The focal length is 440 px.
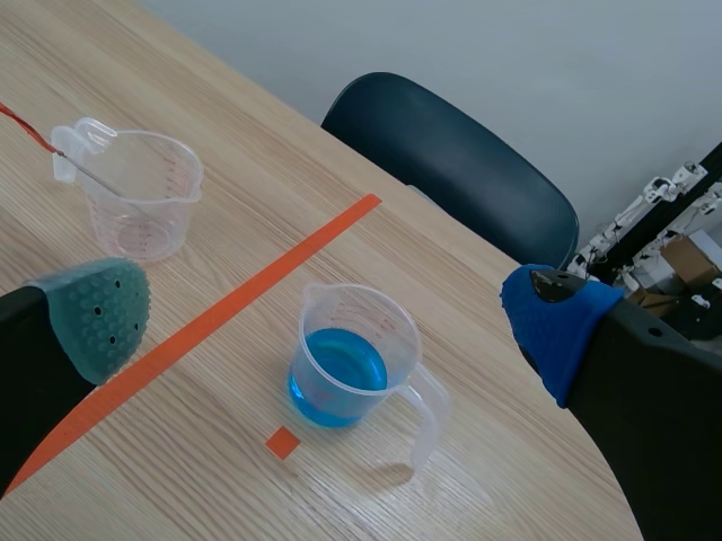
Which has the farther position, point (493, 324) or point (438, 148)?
point (438, 148)

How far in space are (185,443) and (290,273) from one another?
192 mm

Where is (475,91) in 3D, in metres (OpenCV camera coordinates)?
(0.312, -0.514, 1.278)

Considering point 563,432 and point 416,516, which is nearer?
point 416,516

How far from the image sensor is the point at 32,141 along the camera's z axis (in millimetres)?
446

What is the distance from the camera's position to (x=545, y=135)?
1418 mm

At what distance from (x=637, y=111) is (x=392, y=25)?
33.37 inches

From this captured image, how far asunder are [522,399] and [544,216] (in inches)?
11.27

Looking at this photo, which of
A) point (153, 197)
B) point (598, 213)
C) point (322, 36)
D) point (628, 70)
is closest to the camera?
point (153, 197)

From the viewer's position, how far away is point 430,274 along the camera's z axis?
530mm

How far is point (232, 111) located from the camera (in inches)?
24.04

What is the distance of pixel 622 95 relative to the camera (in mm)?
1333

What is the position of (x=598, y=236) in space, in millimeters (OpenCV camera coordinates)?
(948, -132, 1806)

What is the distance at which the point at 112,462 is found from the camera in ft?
0.95

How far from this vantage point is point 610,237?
1763mm

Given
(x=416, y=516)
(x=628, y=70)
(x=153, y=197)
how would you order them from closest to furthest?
(x=416, y=516), (x=153, y=197), (x=628, y=70)

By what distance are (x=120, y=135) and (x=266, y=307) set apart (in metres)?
0.19

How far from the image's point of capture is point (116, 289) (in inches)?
3.73

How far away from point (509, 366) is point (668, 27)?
1241mm

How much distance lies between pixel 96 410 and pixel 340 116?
0.56 m

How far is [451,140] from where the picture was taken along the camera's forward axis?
676 millimetres

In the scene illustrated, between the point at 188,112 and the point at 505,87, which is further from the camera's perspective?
the point at 505,87

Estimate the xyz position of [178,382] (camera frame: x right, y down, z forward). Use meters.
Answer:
(-0.147, 0.089, 0.341)
